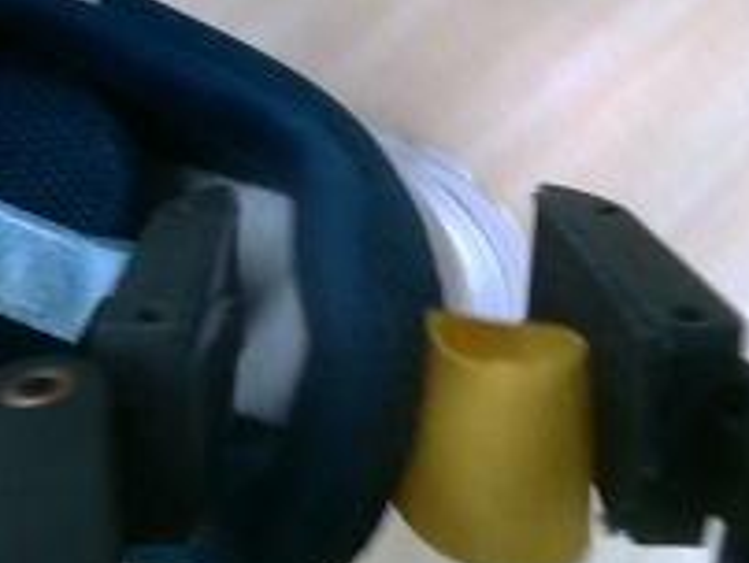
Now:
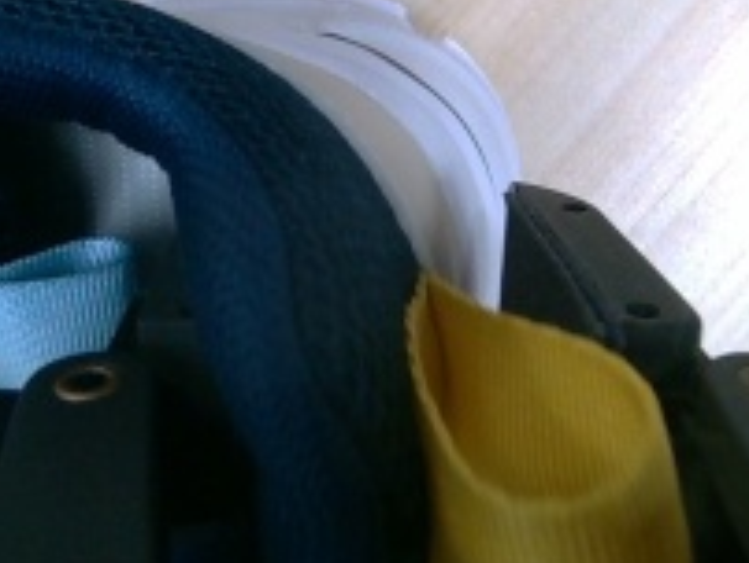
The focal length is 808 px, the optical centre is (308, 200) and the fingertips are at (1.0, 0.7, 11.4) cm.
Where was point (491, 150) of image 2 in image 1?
[512, 275]
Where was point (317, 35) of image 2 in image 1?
[408, 164]
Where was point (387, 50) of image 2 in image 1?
[455, 191]
